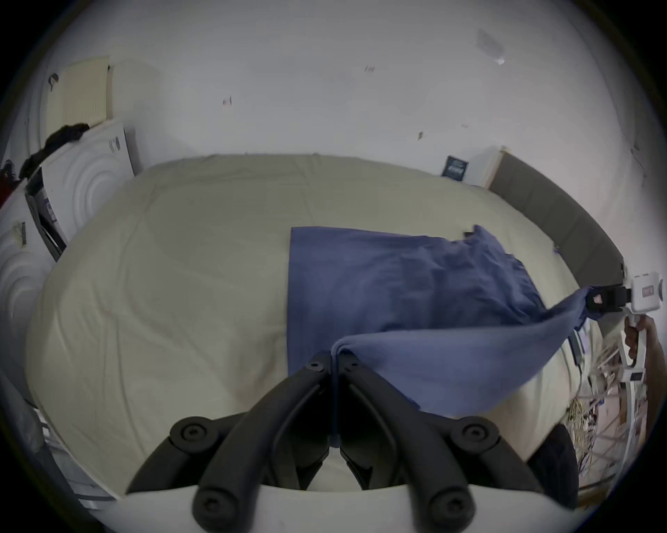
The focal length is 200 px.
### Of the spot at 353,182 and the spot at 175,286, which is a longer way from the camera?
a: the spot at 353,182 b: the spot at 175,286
a

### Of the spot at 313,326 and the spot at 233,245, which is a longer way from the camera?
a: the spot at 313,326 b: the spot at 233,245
b

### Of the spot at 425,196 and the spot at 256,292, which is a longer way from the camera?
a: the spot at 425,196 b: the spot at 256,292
a

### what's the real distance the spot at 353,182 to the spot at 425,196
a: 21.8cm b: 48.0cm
a

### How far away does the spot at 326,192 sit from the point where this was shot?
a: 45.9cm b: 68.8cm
a

